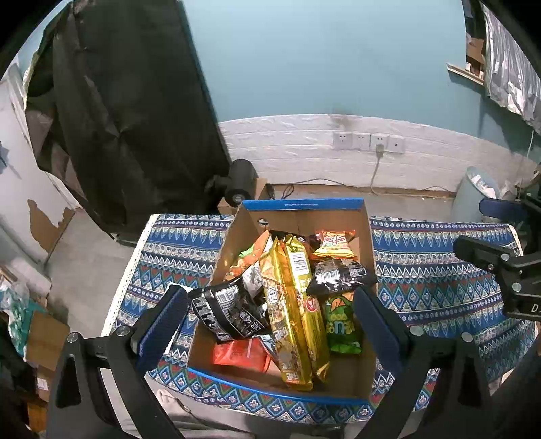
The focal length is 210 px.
Prompt: Estimate depth: the orange-red pack @ (240,355). Use centimeters. No need to be exact. Reply in plain English.
Response: About 27 centimetres from the camera.

Prompt: Which is nearer in depth, the black bag @ (230,310) or the blue-rimmed cardboard box @ (305,203)? Reply in plain English.
Response: I'd say the black bag.

Prompt: Check whether the distance from the camera to the green bag @ (341,324) exceeds 60 centimetres. Return a boolean.
Response: False

Prompt: Could you check if the long gold packet @ (293,304) is closer to the camera than 10 centimetres? Return a boolean.
Response: False

Prompt: For the log: distance between the spot at pixel (289,110) and the green bag @ (341,324) (centimeters)? No need to be exact. Reply in plain English.
Response: approx 79 centimetres

Prompt: I'm trying to tell which is farther from the camera, the black curtain @ (128,119) or the spot at pixel (400,183). Reply in plain English.
Response: My answer is the spot at pixel (400,183).

Prompt: Please identify which of the spot at pixel (357,165) and the spot at pixel (125,295) is nearest the camera. Reply in plain English.
Response: The closer one is the spot at pixel (125,295).

